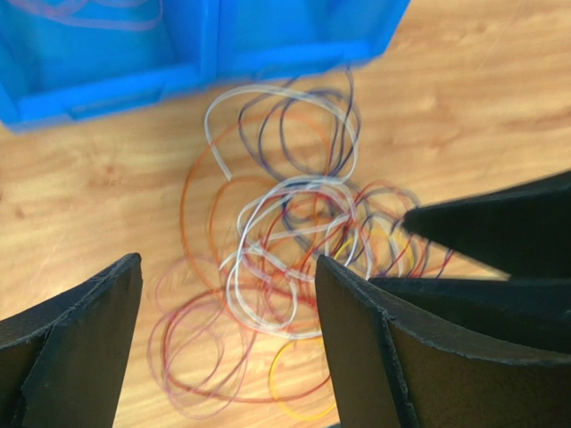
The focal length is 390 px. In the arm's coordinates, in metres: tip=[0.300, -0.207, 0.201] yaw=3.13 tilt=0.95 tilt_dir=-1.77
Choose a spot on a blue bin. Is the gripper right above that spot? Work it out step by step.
Blue bin: pixel (60, 71)
Spot straight below the gripper: (171, 248)
Offset right in the picture ≈ -0.094 m
Offset up in the picture ≈ 0.143 m
Picture right, in the arm's axes = (cos(yaw), sin(yaw)) = (cos(3.13), sin(3.13)) = (-1.000, 0.012)
Picture up, in the arm's axes = (-sin(yaw), cos(yaw)) = (-0.012, -1.000)
Move = offset right * picture right + offset up * picture up = -0.094 * (-1.000, 0.012) + 0.143 * (-0.012, -1.000) = (0.092, -0.144) m
Target = tip + move = (0.300, -0.207) + (0.092, -0.144) = (0.392, -0.351) m
Distance to move = sqrt(0.092^2 + (-0.144)^2) = 0.171 m
Lined up (within 0.02 m)? 0.171 >= 0.02, so no
